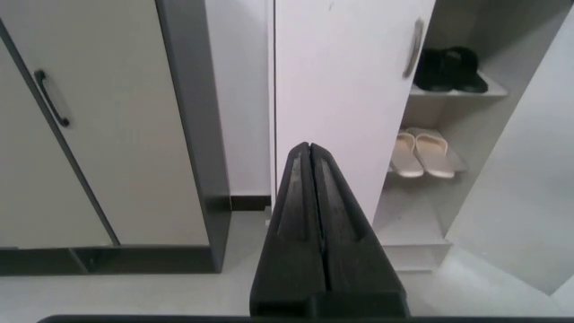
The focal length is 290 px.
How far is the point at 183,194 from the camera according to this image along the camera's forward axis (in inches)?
26.40

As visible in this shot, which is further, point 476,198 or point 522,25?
point 476,198

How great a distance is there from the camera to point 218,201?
0.84 m

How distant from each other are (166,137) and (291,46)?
0.969 feet

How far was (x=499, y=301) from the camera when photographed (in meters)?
0.85

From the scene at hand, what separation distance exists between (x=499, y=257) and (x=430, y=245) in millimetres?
155

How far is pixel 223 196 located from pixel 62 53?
0.54m

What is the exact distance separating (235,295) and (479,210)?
2.209ft

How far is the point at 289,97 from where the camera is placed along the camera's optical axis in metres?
0.53

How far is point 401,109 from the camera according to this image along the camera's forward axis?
21.82 inches

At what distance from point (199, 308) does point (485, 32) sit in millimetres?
989

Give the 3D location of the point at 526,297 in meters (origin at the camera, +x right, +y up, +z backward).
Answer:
(0.702, -0.386, -0.862)

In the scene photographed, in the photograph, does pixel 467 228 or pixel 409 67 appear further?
pixel 467 228

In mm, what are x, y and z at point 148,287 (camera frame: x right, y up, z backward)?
(-394, -351, -847)

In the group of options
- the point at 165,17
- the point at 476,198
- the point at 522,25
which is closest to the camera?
the point at 165,17

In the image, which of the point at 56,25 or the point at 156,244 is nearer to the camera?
the point at 56,25

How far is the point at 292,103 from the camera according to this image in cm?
53.9

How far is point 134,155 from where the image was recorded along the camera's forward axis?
1.974 feet

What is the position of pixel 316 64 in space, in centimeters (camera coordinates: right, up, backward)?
(5.1, 16.9, -49.6)

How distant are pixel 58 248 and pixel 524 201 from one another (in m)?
1.15

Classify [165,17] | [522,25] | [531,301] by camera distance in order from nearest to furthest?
[165,17], [522,25], [531,301]

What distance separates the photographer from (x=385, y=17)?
45.5cm

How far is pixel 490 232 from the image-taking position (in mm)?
712
